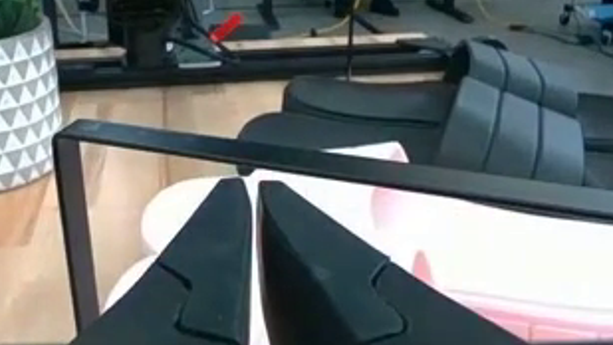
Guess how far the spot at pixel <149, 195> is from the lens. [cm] 50.2 cm
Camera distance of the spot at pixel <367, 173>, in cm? 15.0 cm
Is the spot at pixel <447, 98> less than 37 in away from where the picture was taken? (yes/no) yes
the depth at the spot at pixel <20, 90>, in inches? 18.6 in
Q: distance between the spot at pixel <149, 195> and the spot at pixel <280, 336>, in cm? 43.0 cm
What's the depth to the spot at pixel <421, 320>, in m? 0.066 m
